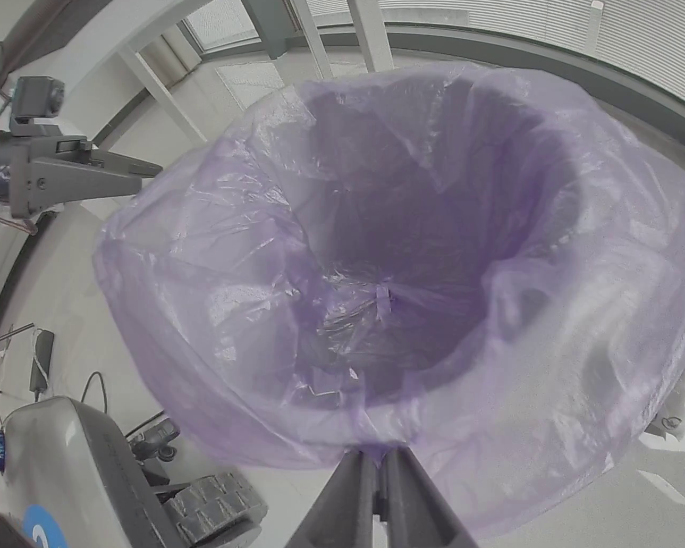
- Pick the nearer of the spot at (193, 99) and the spot at (143, 444).
- The spot at (143, 444).
- How much distance separates the camera from the spot at (574, 502)? I need it in centimeters. Roughly is fine.
- 16 cm.
- I'm checking: the spot at (400, 111) further than 10 cm from the camera? Answer yes or no.
- Yes.
- Camera-to-spot at (352, 100) range? I need it in centimeters. Roughly is fine.
- 21 cm.
- What distance is the spot at (121, 367) from the camera at? I need it in centimeters. Roughly is fine.
- 48 cm.
- Now find how far the spot at (121, 367) is from the spot at (352, 100). I need it in centimeters. Roughly is fine.
- 64 cm.
